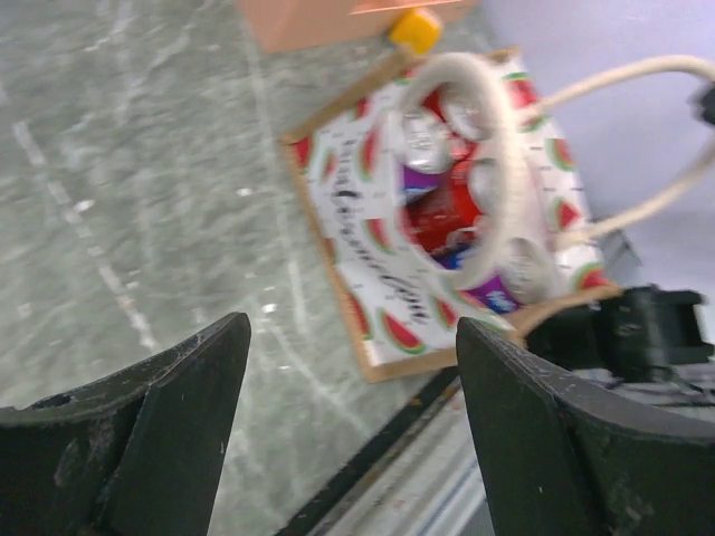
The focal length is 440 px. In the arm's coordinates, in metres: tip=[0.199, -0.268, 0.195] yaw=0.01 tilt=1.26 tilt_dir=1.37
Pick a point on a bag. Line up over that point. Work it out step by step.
Bag: at (532, 265)
Spot straight below the gripper: (209, 372)
Gap right in the image ~ 0.203 m
Gap up in the image ~ 0.083 m
Image right, in the arm's axes = (cos(yaw), sin(yaw)) = (cos(0.01), sin(0.01)) = (1.000, 0.010)
Image up, in the arm's axes = (-sin(yaw), cos(yaw)) = (-0.010, 1.000)
Move = gap right * image right + gap up * image up = 0.203 * (1.000, 0.010) + 0.083 * (-0.010, 1.000) = (0.202, 0.085) m
Goal = tip + move = (0.199, -0.268) + (0.202, 0.085) = (0.401, -0.183) m
Length of the move = sqrt(0.202**2 + 0.085**2) = 0.219 m
Lined up before moving (within 0.02 m)? 0.219 >= 0.02, so no
